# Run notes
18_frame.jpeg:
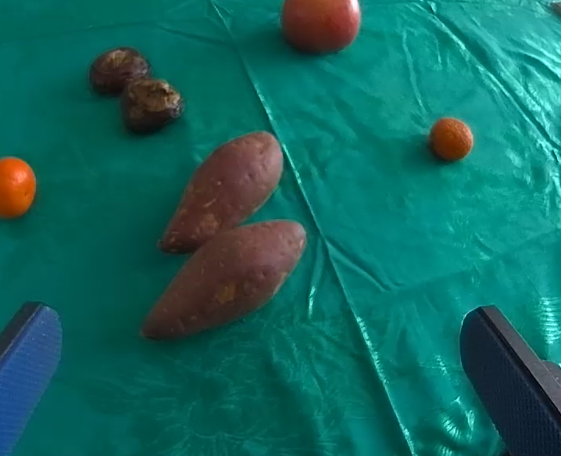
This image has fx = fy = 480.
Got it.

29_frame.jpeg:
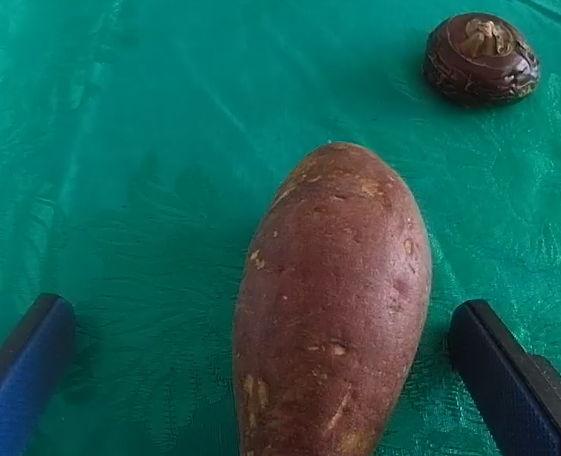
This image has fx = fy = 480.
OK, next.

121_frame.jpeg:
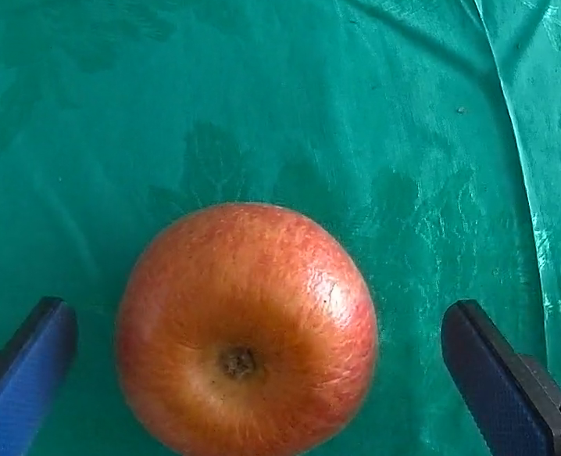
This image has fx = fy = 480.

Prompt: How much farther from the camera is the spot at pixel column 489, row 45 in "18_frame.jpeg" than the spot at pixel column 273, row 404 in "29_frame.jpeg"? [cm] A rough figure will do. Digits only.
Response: 36

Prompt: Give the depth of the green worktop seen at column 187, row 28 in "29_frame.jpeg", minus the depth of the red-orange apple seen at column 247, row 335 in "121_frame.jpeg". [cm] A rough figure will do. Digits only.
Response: 8

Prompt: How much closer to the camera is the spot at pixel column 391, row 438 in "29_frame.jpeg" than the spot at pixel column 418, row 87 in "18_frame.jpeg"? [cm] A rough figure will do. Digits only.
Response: 27

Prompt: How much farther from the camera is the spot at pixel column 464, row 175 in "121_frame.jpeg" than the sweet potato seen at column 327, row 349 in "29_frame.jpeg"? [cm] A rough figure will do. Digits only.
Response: 8

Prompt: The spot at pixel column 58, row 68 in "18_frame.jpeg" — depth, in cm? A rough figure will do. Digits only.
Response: 33

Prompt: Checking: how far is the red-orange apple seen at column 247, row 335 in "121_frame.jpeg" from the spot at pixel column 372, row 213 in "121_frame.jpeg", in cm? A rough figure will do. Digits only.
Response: 8

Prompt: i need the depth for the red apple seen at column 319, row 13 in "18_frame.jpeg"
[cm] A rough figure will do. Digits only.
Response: 35

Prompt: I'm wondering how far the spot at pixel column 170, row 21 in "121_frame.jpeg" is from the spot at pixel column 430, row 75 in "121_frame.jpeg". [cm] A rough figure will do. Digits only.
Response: 9

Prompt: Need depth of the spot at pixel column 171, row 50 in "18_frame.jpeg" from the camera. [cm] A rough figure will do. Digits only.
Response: 36

